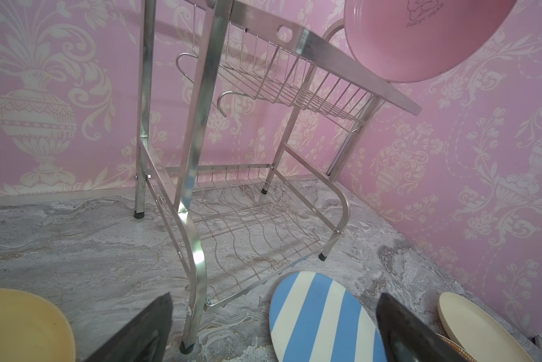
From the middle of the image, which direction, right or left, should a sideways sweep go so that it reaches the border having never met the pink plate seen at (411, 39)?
left

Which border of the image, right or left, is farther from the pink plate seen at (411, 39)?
left

